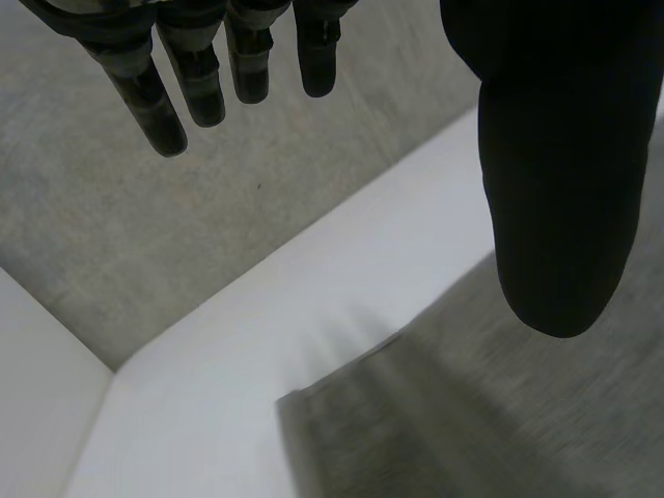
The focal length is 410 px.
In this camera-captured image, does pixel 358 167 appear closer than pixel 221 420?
No

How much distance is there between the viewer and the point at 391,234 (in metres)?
0.47

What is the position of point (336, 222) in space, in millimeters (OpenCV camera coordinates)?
(5, -45, 612)

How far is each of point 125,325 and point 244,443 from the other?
0.42m

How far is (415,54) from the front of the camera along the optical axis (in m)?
0.66

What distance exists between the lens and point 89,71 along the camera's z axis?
0.55 meters

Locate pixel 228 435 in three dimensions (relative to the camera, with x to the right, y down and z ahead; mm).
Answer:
(-85, 150, 332)

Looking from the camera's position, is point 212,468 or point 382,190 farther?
point 382,190

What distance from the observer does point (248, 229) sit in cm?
65.5

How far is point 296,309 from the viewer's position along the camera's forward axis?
1.484 feet

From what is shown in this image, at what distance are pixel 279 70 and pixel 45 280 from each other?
1.535ft

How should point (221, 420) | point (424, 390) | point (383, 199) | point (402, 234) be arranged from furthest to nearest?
point (383, 199) > point (402, 234) > point (221, 420) > point (424, 390)

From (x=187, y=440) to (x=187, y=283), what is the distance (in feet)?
1.08

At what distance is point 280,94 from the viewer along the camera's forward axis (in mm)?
622

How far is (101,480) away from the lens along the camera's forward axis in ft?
1.26

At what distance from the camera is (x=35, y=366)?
500 millimetres

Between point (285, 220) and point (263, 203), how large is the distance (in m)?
0.05

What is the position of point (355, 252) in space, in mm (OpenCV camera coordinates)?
(26, 0, 484)

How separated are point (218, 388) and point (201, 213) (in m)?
0.31

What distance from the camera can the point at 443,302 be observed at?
317mm

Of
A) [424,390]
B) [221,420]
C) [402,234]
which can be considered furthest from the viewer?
[402,234]

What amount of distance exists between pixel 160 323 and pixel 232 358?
0.27 meters
